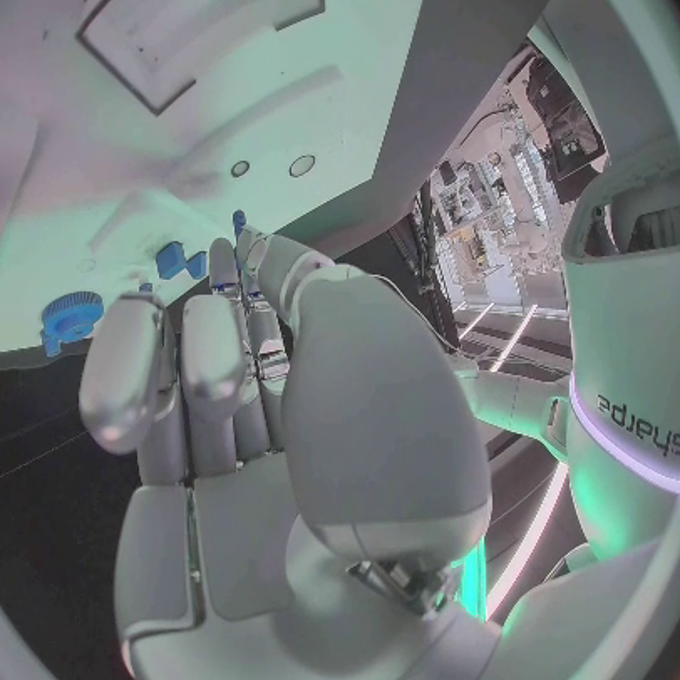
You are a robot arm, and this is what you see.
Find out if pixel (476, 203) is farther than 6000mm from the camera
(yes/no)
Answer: no
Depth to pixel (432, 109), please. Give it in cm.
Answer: 16.1
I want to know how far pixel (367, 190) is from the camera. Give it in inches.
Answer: 11.0
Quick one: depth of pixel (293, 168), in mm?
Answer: 150
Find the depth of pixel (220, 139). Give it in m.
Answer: 0.089
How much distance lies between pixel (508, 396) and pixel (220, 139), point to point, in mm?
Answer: 511
